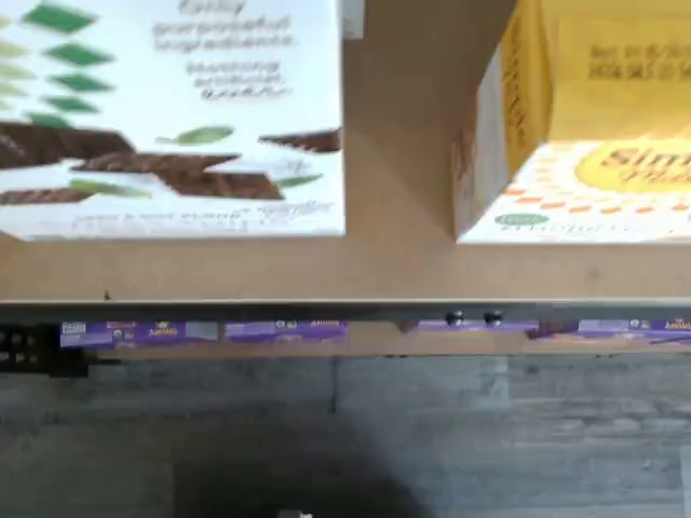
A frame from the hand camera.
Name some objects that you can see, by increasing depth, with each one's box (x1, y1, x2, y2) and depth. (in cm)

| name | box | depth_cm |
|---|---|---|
| white chocolate box | [0, 0, 344, 241] | 15.4 |
| yellow and white box | [455, 0, 691, 244] | 16.2 |
| purple box | [60, 322, 219, 350] | 73.8 |
| purple box | [225, 321, 348, 343] | 74.0 |

